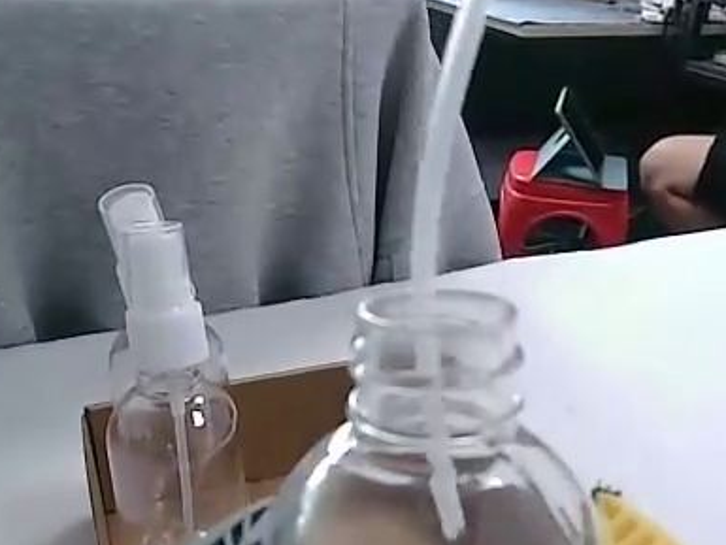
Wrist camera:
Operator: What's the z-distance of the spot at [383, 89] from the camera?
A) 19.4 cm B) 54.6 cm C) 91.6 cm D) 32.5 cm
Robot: B
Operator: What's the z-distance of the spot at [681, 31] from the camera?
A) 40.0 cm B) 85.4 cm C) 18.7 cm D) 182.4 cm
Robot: D
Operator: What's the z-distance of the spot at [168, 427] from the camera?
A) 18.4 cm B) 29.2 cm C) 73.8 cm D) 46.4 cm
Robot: B
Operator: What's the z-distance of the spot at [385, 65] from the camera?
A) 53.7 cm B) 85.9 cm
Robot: A
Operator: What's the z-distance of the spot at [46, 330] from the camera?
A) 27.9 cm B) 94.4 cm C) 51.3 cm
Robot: C
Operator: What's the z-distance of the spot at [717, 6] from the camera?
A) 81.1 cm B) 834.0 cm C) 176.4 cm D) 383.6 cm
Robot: C
